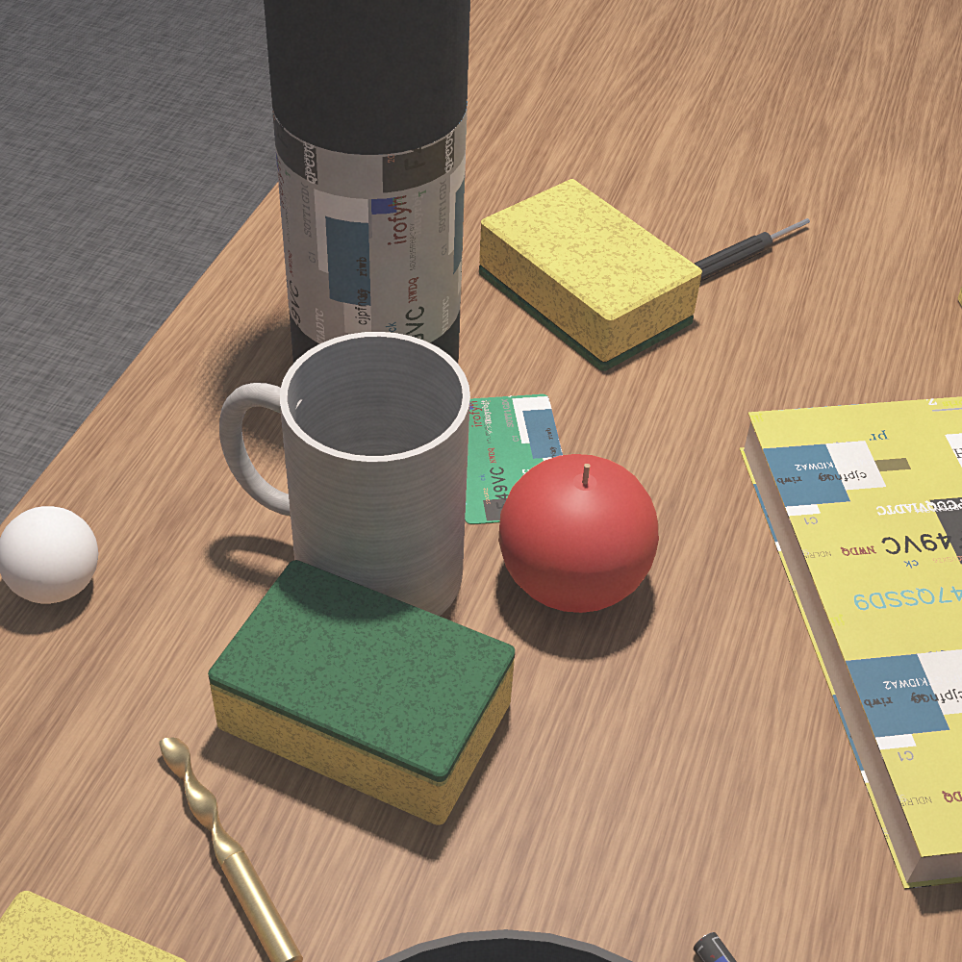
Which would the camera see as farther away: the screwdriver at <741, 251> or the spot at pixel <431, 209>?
The screwdriver at <741, 251>
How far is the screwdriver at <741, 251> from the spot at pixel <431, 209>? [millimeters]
242 mm
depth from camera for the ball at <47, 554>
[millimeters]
593 mm
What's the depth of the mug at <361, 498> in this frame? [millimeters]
551 mm
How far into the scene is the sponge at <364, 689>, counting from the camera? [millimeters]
550 mm
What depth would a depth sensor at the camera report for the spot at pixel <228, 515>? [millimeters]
662 mm
